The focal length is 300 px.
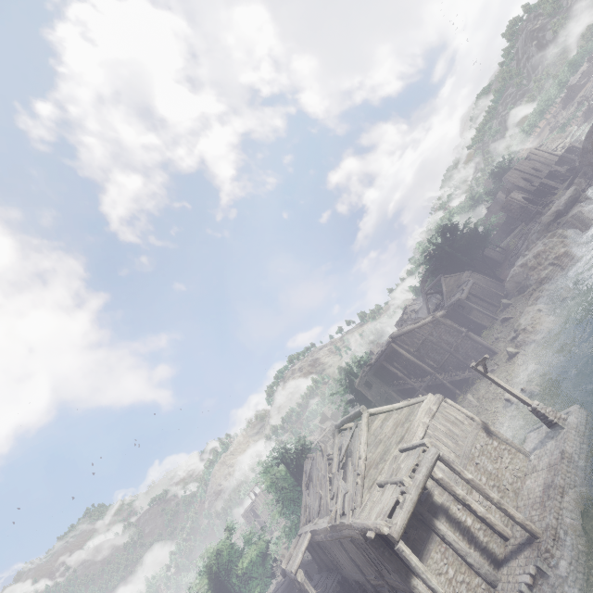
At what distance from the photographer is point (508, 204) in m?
57.4

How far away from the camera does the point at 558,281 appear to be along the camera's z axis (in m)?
31.8

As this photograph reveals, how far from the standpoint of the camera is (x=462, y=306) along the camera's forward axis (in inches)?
1587

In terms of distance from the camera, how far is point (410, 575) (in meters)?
12.6

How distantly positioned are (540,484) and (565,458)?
178 cm

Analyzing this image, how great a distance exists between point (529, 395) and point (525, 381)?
1.95 meters

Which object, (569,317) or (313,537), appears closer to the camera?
(313,537)

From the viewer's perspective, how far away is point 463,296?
38.4 m

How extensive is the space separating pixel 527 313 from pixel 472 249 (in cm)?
2119

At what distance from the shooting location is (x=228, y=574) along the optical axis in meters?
27.8

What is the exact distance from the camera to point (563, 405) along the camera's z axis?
1820 cm

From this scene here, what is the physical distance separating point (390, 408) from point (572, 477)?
8.35 metres

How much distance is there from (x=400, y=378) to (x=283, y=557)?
20711mm

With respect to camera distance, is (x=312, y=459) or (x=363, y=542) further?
(x=312, y=459)

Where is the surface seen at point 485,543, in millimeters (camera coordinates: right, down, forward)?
(8917, 11620, 13953)

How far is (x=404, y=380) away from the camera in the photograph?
32500mm

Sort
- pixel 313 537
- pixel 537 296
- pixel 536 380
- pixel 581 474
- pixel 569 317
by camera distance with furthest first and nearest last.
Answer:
pixel 537 296
pixel 569 317
pixel 536 380
pixel 313 537
pixel 581 474

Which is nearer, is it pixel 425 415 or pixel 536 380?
pixel 425 415

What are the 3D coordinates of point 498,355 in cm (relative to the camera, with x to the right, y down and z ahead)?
(2036, 592, 2981)

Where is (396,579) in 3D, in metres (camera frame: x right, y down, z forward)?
(4.46, 12.68, 13.28)

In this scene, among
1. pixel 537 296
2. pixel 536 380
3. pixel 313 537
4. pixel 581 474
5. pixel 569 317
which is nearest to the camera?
pixel 581 474

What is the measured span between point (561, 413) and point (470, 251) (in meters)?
37.9

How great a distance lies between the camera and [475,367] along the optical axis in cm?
1828
